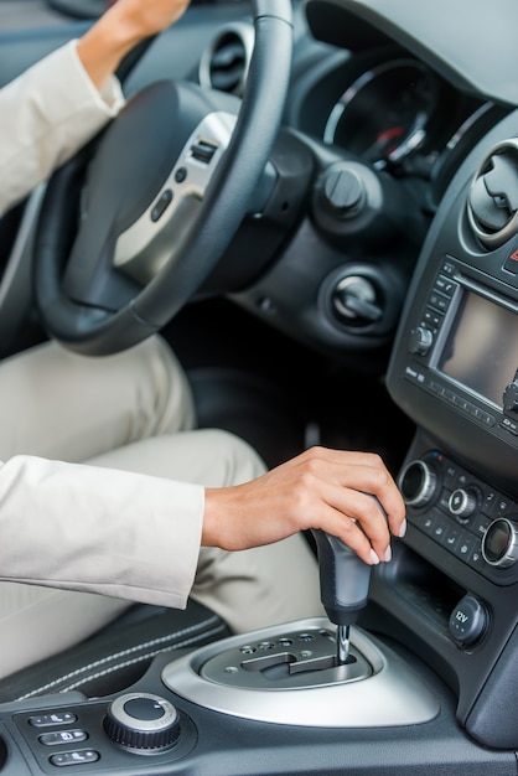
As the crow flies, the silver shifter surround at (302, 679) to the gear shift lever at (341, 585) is 0.1 m.
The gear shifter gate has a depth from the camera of 1.3 m.
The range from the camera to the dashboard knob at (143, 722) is 1.2 m.
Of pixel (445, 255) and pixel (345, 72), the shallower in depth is pixel (445, 255).
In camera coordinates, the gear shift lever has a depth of 1.2 m.
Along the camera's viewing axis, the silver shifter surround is 1.3 m out.
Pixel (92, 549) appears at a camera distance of 1.2 m.
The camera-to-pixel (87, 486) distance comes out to 1.2 m.
